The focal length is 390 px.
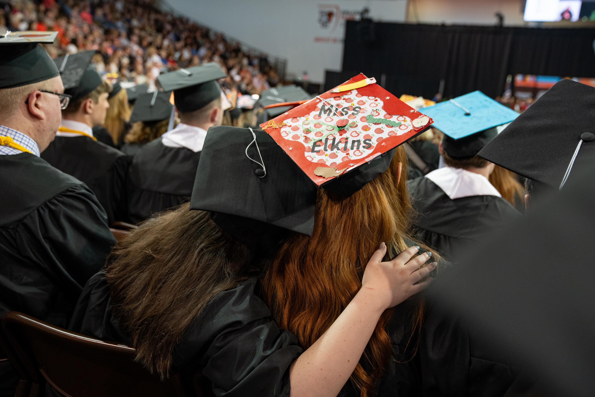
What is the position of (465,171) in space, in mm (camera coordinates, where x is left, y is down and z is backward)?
(-1006, -162, -2316)

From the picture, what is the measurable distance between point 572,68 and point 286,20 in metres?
11.3

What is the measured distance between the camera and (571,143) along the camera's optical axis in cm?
100

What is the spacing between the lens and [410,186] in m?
2.50

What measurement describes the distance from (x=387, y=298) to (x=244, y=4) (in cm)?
1938

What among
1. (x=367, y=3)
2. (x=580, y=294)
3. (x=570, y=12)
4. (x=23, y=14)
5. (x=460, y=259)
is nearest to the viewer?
(x=580, y=294)

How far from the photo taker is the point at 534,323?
0.71 meters

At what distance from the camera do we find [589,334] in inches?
25.3

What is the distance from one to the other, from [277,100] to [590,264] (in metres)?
3.41

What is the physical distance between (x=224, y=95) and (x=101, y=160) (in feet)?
3.74

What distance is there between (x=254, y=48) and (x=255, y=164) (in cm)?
1858

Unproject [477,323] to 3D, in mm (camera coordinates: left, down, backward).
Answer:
(-367, 256, -791)

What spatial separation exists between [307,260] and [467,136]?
1.59 metres

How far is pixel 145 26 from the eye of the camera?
15008 millimetres

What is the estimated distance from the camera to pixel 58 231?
1.60 meters

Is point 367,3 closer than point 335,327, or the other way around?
point 335,327

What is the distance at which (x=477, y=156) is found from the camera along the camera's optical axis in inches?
91.6

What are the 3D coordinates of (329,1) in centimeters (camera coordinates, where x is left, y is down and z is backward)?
(-140, -849, -1666)

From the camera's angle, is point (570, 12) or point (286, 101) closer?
point (286, 101)

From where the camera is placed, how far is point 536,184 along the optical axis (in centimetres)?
116

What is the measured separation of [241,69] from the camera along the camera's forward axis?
1653 centimetres

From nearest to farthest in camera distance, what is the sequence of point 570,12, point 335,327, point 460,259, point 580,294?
point 580,294, point 460,259, point 335,327, point 570,12

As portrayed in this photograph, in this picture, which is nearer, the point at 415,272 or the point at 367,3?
the point at 415,272
